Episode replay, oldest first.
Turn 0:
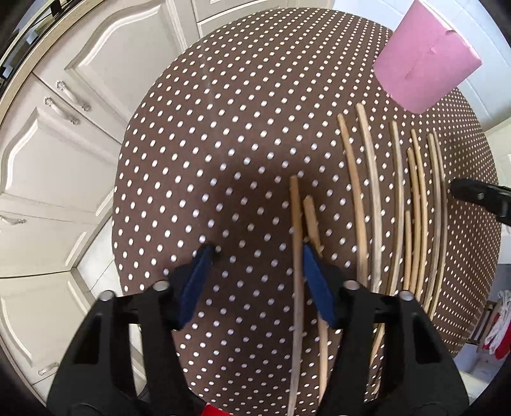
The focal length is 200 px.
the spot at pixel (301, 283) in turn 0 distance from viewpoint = 0.120 meters
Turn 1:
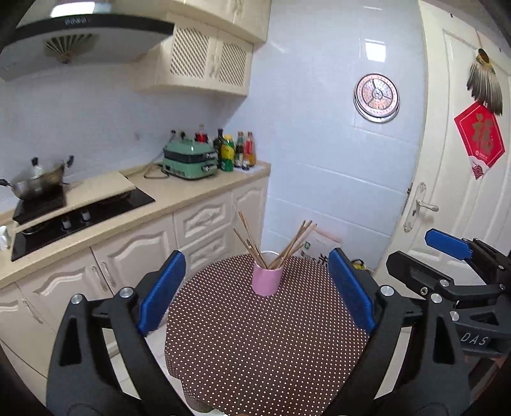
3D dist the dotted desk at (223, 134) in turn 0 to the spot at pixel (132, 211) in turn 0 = 0.089 meters
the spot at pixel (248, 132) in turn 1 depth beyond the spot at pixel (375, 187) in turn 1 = 0.323 meters
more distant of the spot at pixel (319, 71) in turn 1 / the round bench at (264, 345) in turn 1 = the spot at pixel (319, 71) in turn 1
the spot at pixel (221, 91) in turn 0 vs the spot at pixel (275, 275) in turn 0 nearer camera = the spot at pixel (275, 275) in turn 0
